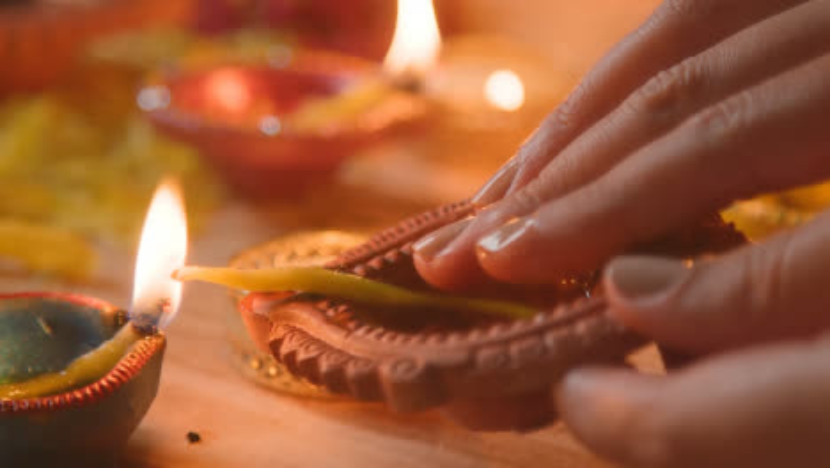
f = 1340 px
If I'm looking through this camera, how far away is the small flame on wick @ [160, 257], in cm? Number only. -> 22
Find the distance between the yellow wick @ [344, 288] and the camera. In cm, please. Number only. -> 20
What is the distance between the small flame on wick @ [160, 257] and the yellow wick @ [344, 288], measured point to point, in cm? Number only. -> 4
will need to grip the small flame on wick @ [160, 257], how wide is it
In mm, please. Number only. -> 7
